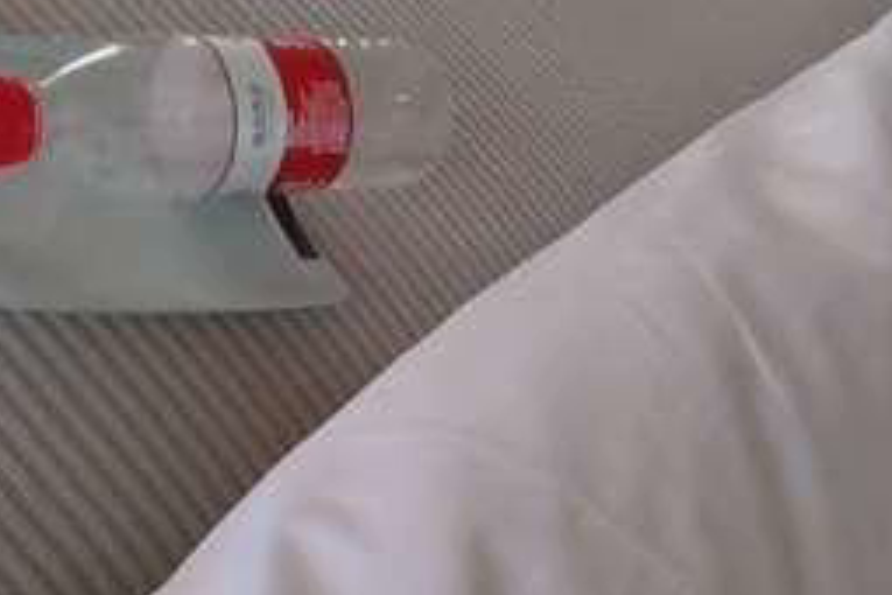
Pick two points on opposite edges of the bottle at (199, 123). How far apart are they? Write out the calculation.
True span ≈ 6.2 cm
Opposite edges: (199, 36), (199, 197)
Span in pixels = 197 − 36 = 161 px
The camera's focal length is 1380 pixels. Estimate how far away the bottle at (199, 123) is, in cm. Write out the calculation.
Depth = focal length × true span ÷ span in pixels = 1380 × 6.2 ÷ 161 = 53.1 cm
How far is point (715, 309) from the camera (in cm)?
38.6
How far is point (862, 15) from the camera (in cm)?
114.3
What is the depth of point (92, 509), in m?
0.45
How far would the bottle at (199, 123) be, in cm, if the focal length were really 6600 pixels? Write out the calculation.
Depth = focal length × true span ÷ span in pixels = 6600 × 6.2 ÷ 161 = 254.2 cm
